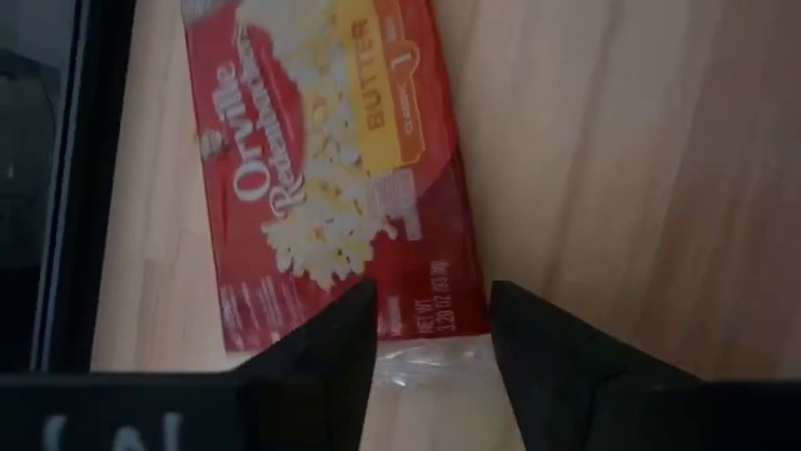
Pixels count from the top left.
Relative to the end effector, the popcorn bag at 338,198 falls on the left.
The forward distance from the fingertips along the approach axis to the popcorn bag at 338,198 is 3.0 cm.
